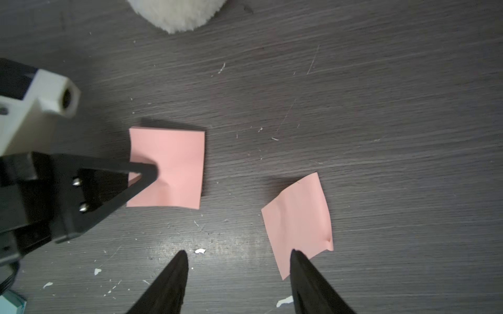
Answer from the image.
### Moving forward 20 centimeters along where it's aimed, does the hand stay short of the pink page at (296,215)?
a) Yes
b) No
b

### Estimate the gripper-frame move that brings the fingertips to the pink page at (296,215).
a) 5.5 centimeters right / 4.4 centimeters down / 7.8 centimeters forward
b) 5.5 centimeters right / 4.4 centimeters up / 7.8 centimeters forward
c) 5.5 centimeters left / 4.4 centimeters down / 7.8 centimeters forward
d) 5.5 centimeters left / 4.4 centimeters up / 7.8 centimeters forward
a

